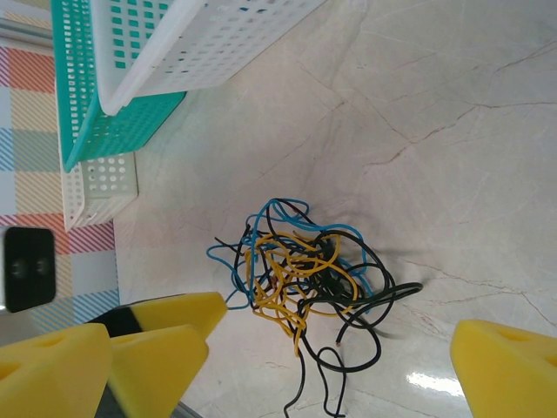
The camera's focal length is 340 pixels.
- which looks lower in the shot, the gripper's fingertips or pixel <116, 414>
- Pixel <116, 414>.
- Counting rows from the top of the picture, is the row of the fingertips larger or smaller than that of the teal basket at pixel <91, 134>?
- Larger.
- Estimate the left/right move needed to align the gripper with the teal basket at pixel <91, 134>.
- Left 20.8 cm.
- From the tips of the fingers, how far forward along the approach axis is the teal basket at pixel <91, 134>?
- Approx. 31.1 cm.
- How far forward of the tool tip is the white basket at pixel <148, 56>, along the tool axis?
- Approx. 14.9 cm.
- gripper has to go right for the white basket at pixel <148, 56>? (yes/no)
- No.
